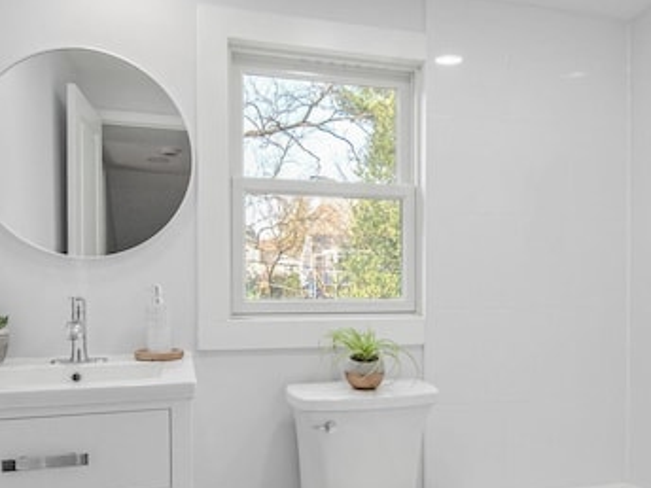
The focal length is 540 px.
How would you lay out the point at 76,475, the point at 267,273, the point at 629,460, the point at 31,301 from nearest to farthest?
the point at 76,475
the point at 31,301
the point at 267,273
the point at 629,460

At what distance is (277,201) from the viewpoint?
1.91 metres

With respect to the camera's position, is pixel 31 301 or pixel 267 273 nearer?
pixel 31 301

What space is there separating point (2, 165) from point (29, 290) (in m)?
0.39

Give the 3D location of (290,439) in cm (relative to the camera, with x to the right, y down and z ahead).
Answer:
(-13, 66, 180)

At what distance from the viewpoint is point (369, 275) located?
79.3 inches

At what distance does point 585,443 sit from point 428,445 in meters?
0.67

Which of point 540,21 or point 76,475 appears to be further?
point 540,21

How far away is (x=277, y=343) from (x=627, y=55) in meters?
1.79

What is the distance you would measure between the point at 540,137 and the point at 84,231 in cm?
168

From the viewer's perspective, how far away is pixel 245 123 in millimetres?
1887

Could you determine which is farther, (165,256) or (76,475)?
(165,256)

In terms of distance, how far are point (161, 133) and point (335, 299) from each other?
84cm

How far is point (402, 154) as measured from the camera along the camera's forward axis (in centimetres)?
209

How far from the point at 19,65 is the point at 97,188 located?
0.43 m

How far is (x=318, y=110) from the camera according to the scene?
1997 mm

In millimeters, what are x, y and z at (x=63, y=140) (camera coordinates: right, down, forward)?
(-821, -321, 1597)

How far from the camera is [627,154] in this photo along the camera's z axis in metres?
2.25

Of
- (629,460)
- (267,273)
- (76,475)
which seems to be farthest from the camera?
(629,460)

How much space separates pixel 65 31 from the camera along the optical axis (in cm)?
159

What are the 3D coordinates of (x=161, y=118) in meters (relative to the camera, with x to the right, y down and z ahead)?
(-0.53, -0.40, 1.68)

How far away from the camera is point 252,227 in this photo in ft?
6.14

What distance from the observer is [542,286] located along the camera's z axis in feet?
6.97
